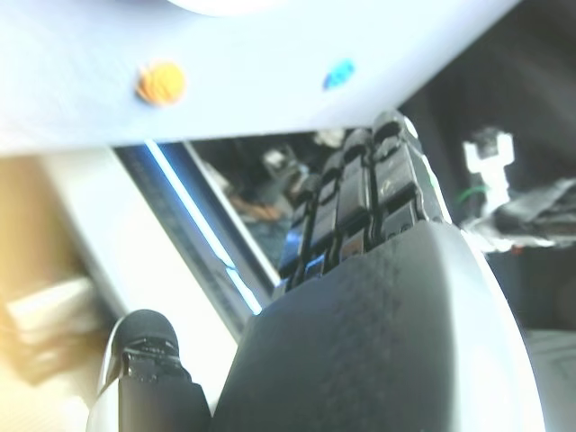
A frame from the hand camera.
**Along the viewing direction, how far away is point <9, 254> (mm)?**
533 mm

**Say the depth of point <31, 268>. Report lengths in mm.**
548 mm

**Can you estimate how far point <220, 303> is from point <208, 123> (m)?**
0.309 m

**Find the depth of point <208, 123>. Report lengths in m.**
0.369 m

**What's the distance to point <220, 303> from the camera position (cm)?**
52.7 cm

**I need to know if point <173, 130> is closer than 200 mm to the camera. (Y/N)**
N

